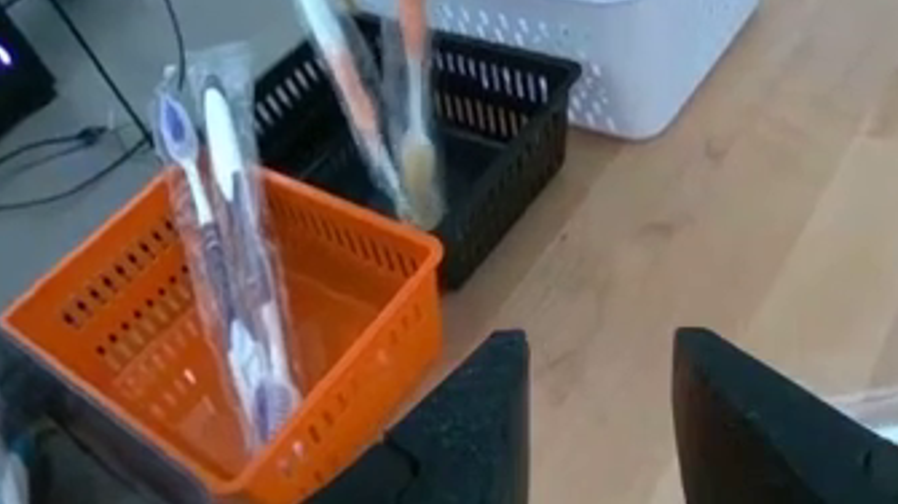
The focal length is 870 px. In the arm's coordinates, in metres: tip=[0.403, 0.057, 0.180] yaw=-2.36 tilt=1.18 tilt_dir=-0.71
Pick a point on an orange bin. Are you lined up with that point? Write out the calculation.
Orange bin: at (111, 320)
Spot straight below the gripper: below the picture
Offset right in the picture: about -0.213 m
Offset up in the picture: about 0.167 m
Picture right, in the arm's axes = (cos(yaw), sin(yaw)) = (cos(-2.36), sin(-2.36)) = (-0.710, -0.704)
Picture up, in the arm's axes = (-sin(yaw), cos(yaw)) = (0.704, -0.710)
Move = offset right * picture right + offset up * picture up = -0.213 * (-0.710, -0.704) + 0.167 * (0.704, -0.710) = (0.269, 0.031) m
New position = tip + move = (0.403, 0.057) + (0.269, 0.031) = (0.672, 0.088) m
Length of the move = sqrt(0.269^2 + 0.031^2) = 0.271 m
Lined up (within 0.02 m)? 0.271 >= 0.02, so no
